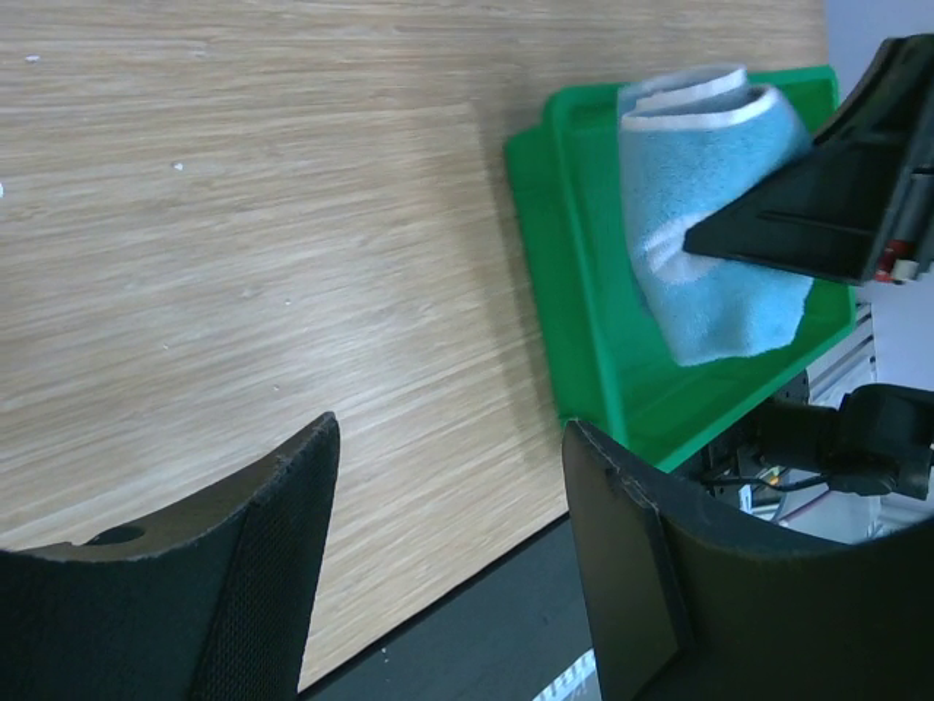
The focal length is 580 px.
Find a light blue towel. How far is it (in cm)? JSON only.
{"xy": [705, 132], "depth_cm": 26.3}
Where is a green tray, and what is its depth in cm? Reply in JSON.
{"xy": [610, 390], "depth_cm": 35.2}
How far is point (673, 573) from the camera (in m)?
0.074
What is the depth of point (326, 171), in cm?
29.2
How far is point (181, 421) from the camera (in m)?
0.257
